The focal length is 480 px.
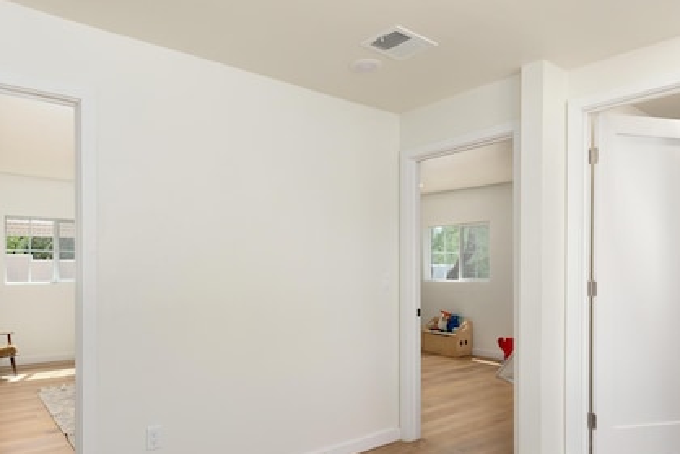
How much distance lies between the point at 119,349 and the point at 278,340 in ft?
3.20

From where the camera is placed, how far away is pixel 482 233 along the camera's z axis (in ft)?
24.1

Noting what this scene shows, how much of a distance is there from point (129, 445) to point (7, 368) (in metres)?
4.86

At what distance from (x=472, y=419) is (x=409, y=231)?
5.72 ft

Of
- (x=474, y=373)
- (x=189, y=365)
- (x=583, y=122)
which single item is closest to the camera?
(x=189, y=365)

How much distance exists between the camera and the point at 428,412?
4.24 metres

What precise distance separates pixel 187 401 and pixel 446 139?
2400 mm

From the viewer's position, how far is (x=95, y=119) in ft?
7.68

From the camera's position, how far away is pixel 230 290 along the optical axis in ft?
9.09

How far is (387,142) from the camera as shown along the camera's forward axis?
375 cm

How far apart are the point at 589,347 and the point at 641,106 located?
6.67 feet

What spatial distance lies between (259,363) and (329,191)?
4.09ft

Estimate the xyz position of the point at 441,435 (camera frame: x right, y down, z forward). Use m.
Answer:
(0.79, 1.62, 3.66)

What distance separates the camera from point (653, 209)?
3.17m

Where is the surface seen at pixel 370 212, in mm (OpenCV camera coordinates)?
(216, -97, 3588)

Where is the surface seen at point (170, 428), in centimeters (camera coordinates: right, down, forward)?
(-91, 108, 247)

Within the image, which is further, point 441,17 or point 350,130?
point 350,130

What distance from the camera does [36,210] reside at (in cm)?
639

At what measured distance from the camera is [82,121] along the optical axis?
2.30 meters

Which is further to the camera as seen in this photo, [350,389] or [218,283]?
[350,389]

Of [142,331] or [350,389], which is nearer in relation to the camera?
[142,331]

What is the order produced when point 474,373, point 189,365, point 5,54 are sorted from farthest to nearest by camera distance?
point 474,373 → point 189,365 → point 5,54

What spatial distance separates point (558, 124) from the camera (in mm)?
3010
